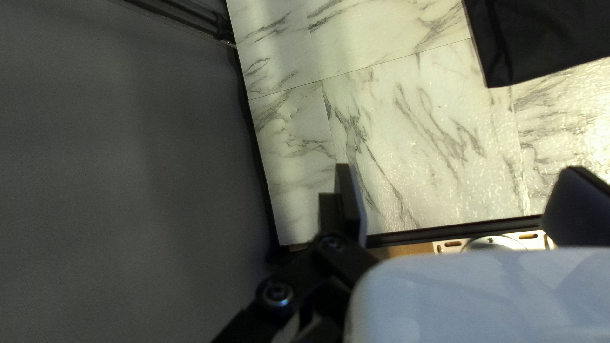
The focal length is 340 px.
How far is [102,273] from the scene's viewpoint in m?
0.372

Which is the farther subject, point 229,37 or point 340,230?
point 229,37

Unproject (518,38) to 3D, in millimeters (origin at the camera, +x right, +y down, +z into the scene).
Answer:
(329, -220, 532)

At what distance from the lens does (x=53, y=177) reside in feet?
1.128

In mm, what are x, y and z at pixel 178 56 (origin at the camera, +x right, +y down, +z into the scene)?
(-206, -199, 553)

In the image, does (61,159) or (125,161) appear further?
(125,161)

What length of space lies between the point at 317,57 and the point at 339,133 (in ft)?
0.488

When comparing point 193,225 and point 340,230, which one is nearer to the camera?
point 340,230

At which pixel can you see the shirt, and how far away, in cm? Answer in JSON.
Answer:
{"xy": [539, 38], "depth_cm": 52.5}

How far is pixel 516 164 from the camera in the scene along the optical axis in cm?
56.8

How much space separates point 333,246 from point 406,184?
55.6 cm

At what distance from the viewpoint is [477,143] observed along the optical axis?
22.94 inches

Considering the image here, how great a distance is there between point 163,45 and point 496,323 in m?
0.577

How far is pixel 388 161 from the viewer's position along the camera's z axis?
63.3 cm

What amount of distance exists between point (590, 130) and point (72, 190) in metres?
0.709

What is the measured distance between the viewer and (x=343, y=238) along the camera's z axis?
0.104 metres

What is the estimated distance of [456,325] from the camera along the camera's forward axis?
63mm

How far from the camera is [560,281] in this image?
2.76 inches
